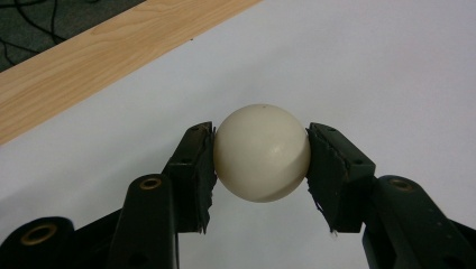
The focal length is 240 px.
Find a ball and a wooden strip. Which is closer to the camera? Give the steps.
Ball: at (262, 148), depth ~ 8.6 cm
Wooden strip: at (53, 81), depth ~ 25.6 cm
Depths: 8.6 < 25.6
Answer: ball
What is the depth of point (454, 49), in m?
0.25
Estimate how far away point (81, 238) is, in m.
0.06
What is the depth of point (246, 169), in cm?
8.8
